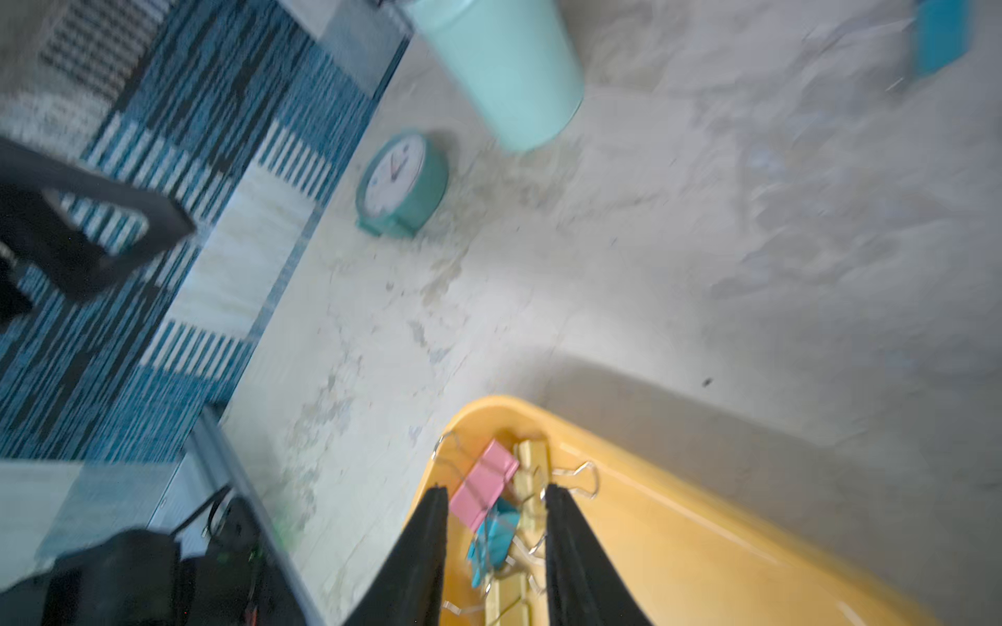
How far should the jaws open to grab the pink folding binder clip? Answer in cm. Tell me briefly.
=> That'd be about 2.6 centimetres.
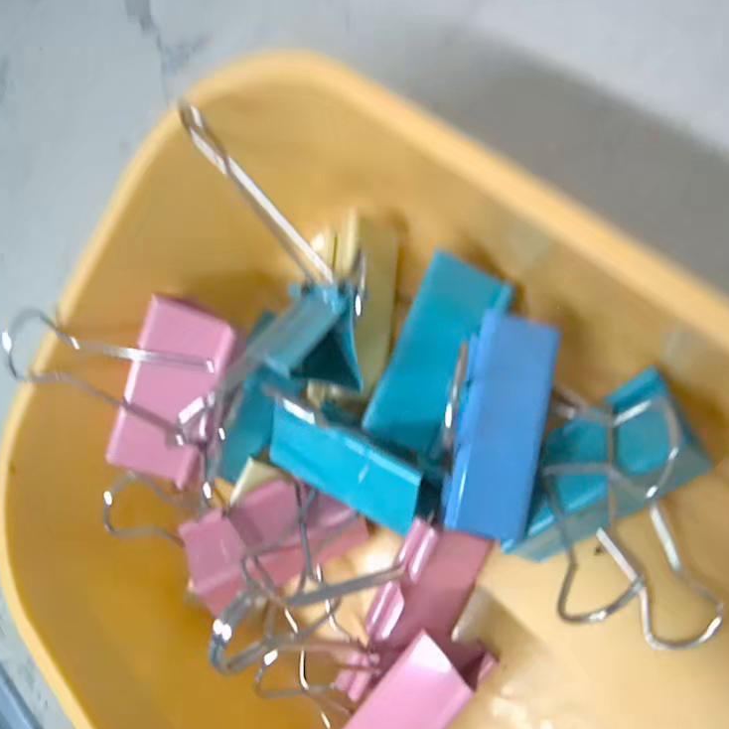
How far should the jaws open to grab the blue clip seen at 514,350? Answer in cm. Tell me briefly.
=> That'd be about 2.1 centimetres.
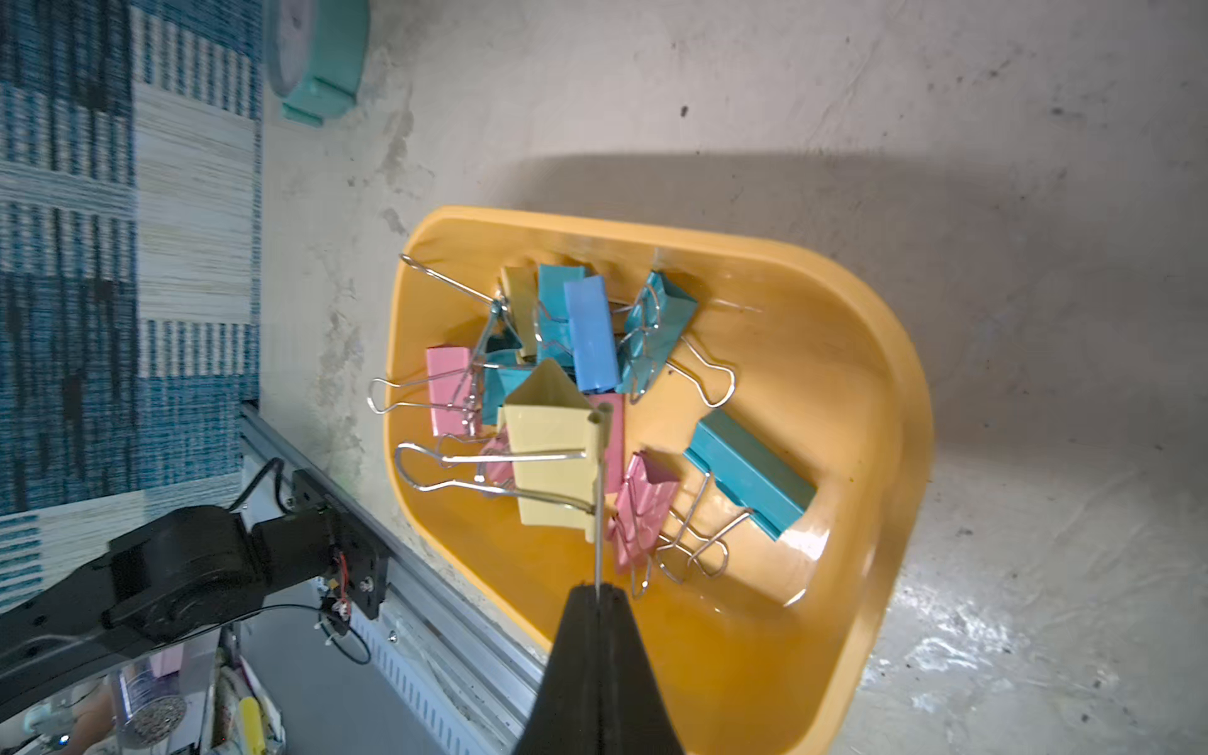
How far should the jaws open to grab the pink clip seen at 652,486? Answer in cm. Tell me briefly.
=> That'd be about 2.4 centimetres.
